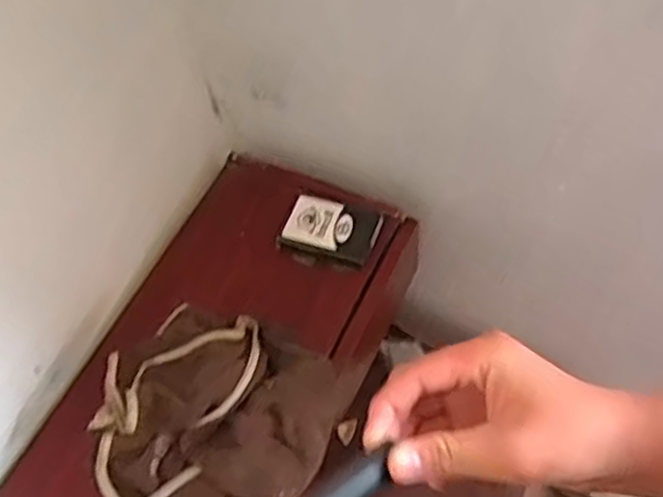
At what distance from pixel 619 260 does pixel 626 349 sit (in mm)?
141

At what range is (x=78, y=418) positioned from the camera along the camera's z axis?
2.232ft

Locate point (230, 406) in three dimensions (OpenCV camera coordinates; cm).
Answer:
(-8.0, 12.6, 60.0)

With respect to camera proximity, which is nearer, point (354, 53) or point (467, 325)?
point (354, 53)

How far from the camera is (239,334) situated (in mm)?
627

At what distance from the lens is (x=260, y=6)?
644 millimetres

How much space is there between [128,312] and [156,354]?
0.085 metres

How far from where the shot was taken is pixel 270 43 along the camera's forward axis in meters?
0.673

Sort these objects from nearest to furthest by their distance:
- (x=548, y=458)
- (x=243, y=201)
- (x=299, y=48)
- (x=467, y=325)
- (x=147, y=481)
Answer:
(x=548, y=458), (x=147, y=481), (x=299, y=48), (x=243, y=201), (x=467, y=325)

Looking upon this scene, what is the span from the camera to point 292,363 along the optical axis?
0.623 m

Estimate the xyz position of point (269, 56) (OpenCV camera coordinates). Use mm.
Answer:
(-56, -176, 685)

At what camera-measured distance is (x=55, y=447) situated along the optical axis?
0.671m

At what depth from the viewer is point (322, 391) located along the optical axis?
2.050 feet

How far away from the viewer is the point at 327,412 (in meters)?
0.622

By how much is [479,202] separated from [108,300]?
1.221 ft

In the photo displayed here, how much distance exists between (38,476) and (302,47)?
0.439 meters

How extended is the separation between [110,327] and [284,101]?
10.69 inches

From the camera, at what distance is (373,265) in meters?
0.710

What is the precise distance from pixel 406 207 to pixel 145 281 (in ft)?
0.914

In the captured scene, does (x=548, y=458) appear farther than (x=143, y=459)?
No

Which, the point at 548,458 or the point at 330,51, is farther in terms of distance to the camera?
the point at 330,51

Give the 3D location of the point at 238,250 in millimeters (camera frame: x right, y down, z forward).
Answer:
(-90, 2, 734)

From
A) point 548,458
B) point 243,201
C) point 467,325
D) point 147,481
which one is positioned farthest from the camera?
point 467,325
